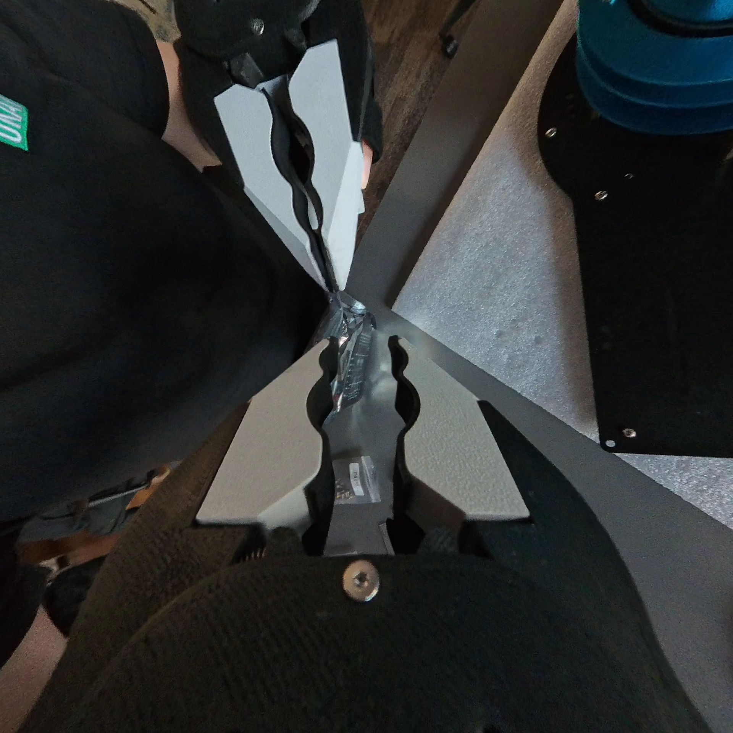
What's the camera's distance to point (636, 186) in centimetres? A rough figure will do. About 18 cm
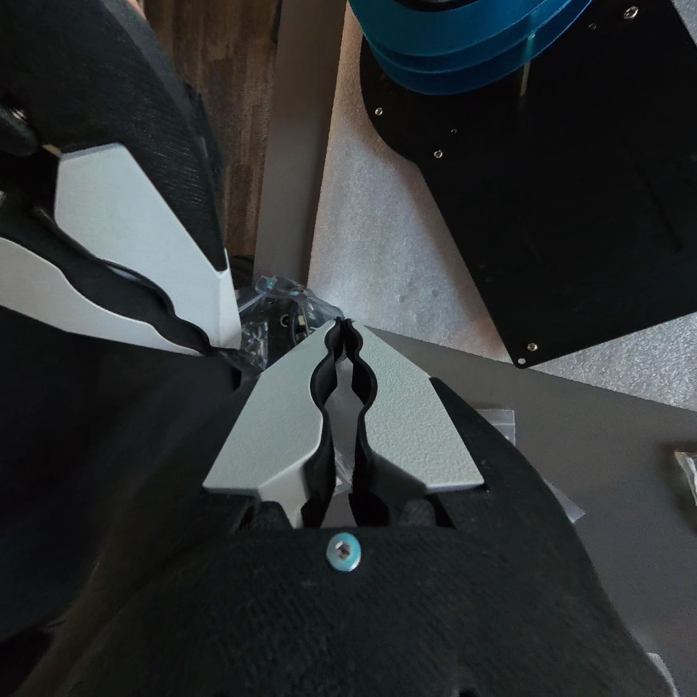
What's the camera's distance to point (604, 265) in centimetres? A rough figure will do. About 17 cm
